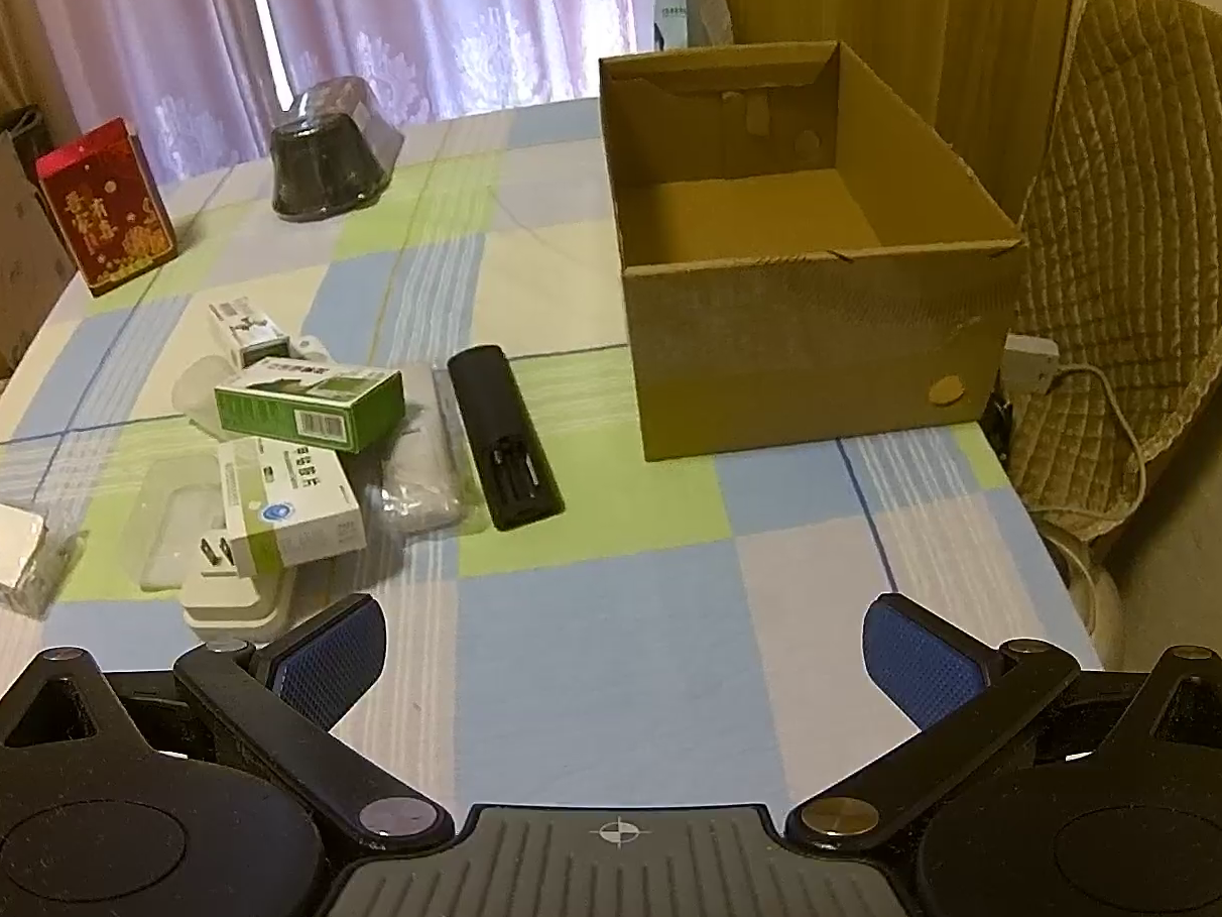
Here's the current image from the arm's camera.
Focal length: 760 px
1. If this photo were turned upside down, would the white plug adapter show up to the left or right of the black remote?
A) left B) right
B)
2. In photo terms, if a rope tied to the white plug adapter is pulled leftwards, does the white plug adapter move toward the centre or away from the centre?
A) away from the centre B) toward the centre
A)
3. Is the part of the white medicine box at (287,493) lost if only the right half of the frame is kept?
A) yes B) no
A)
